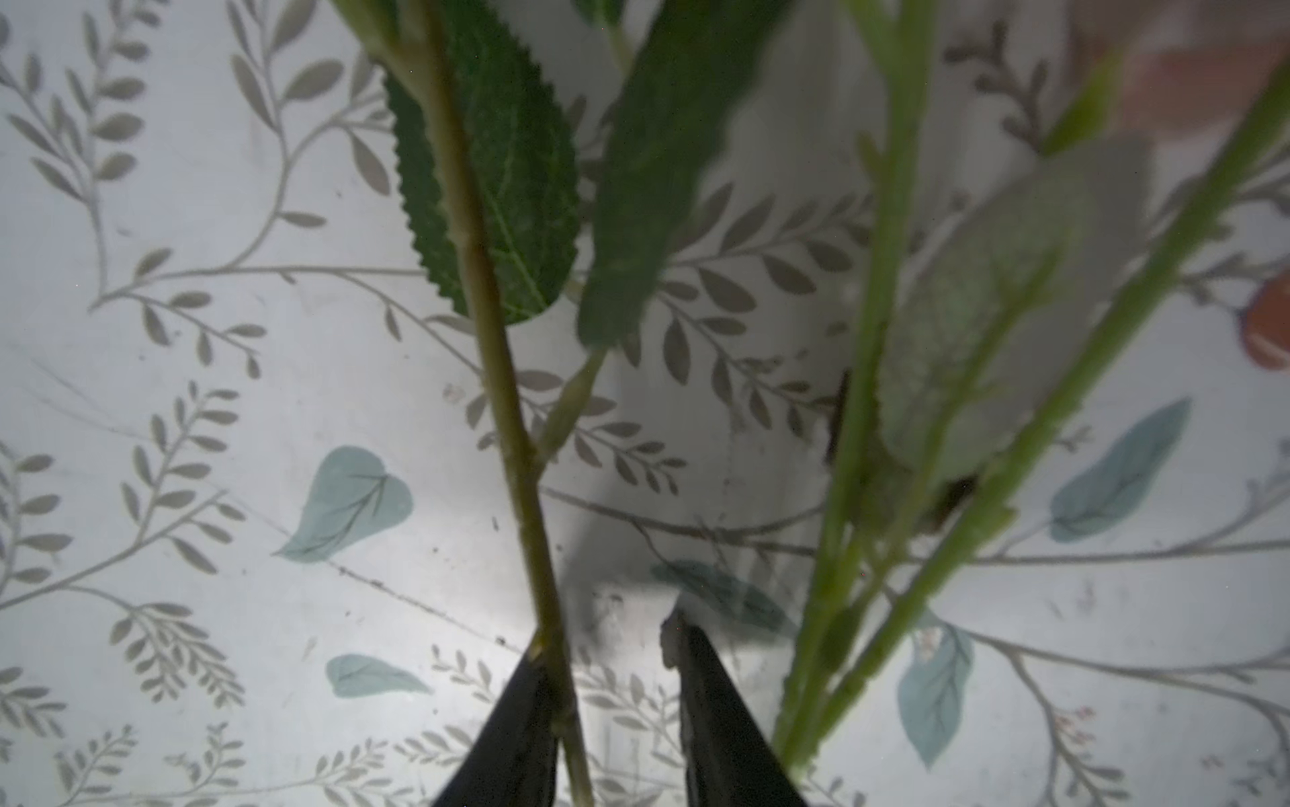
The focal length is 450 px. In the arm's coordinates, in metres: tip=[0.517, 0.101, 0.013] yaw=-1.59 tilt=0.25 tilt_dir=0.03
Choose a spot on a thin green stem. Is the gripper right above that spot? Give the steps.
Thin green stem: pixel (1144, 292)
Spot straight below the gripper: (628, 653)
Offset right in the picture ≈ 0.084 m
Offset up in the picture ≈ 0.070 m
Picture right, in the arm's axes = (cos(yaw), sin(yaw)) = (cos(-1.59), sin(-1.59)) = (-0.019, -1.000)
Picture up, in the arm's axes = (-sin(yaw), cos(yaw)) = (1.000, -0.019)
Move = offset right × picture right + offset up × picture up = 0.084 × (-0.019, -1.000) + 0.070 × (1.000, -0.019) = (0.068, -0.085) m
Target = tip + move = (0.517, 0.101) + (0.068, -0.085) = (0.585, 0.016) m
Distance to move = √(0.068² + (-0.085)²) = 0.109 m
Lined up (within 0.02 m)? 0.109 ≥ 0.02, so no
